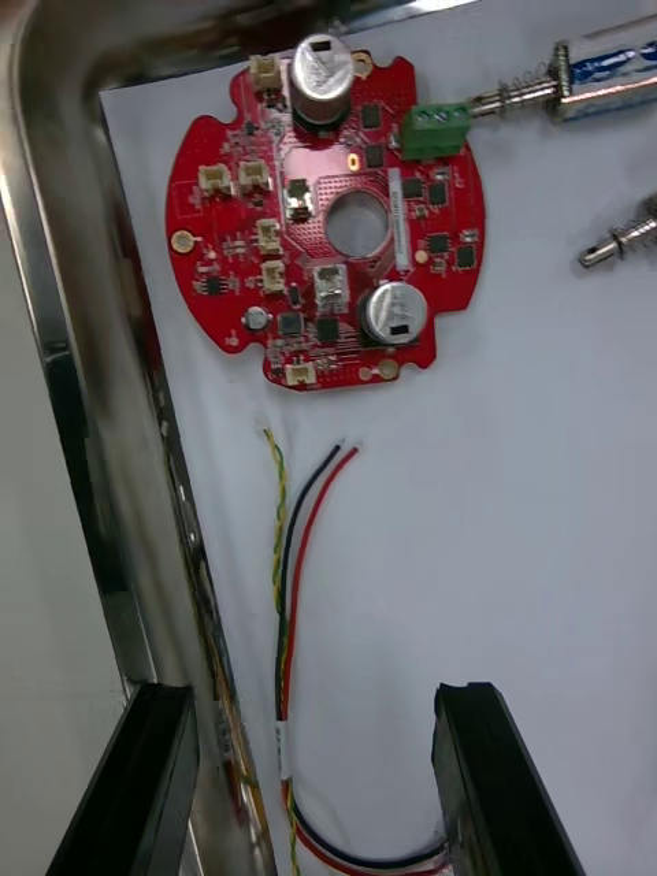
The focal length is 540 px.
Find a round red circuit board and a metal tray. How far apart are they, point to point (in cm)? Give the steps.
Round red circuit board: pixel (308, 247), depth ~ 15.3 cm
Metal tray: pixel (67, 411), depth ~ 14.9 cm
Difference in the image plane ~ 8.1 cm
Depth difference = 15.3 - 14.9 = 0.4 cm
Distance = sqrt(difference in the image plane**2 + depth difference**2) = sqrt(8.1**2 + 0.4**2) = 8.1 cm
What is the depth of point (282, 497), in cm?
17.6
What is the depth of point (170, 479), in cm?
17.5
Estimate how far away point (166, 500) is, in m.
0.172
